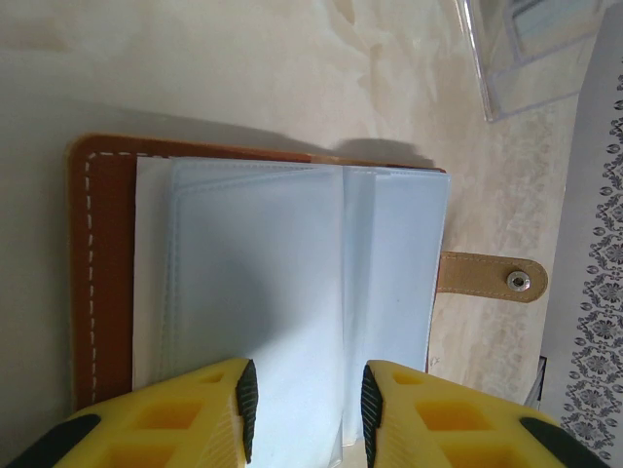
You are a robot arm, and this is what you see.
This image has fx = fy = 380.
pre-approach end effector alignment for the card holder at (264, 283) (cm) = 1 to the left, 2 up
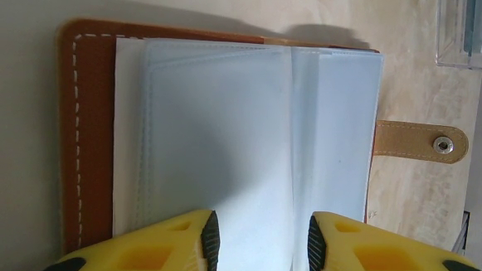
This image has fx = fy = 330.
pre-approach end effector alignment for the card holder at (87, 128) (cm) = 4 to the left, 4 up
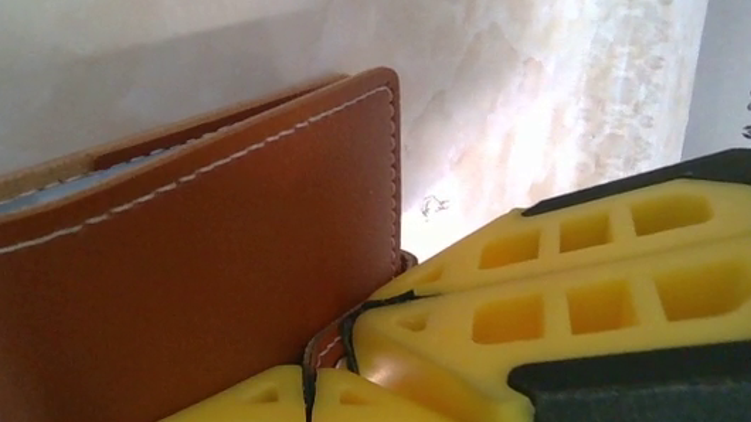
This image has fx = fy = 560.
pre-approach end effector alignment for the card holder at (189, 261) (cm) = 2 to the left, 3 up
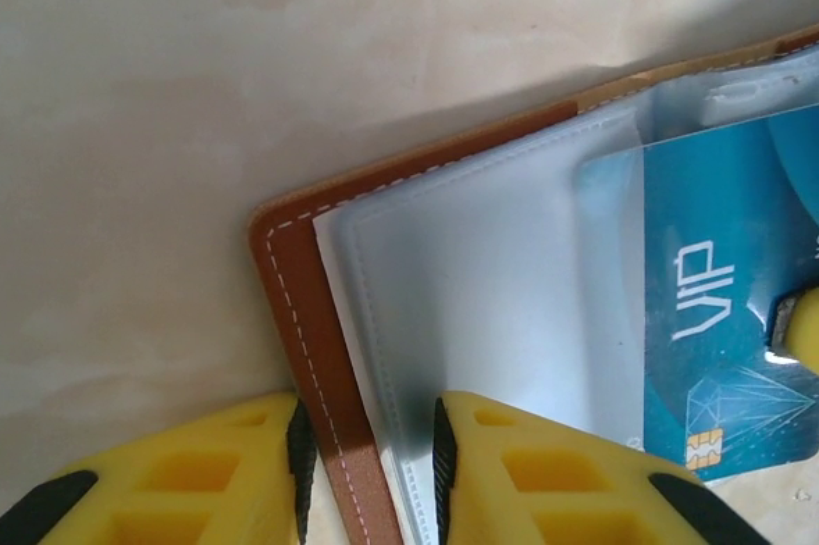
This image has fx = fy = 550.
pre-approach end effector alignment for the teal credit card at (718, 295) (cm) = 7 to the right, 1 up
